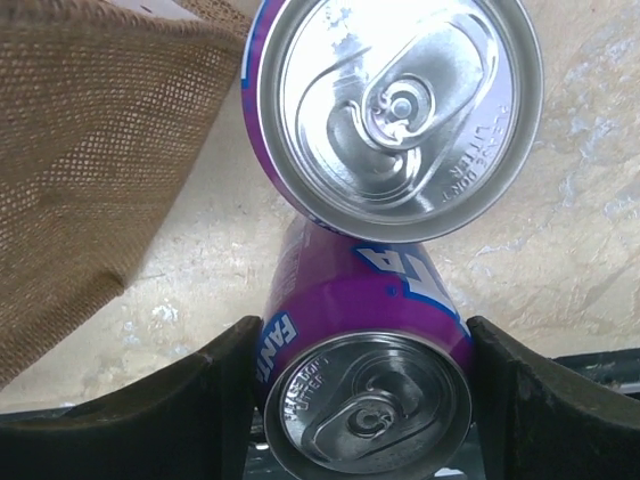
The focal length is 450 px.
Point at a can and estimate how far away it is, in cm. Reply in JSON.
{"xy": [366, 348], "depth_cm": 10.6}
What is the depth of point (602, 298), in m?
0.237
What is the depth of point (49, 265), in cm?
14.5
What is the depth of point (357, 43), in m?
0.080
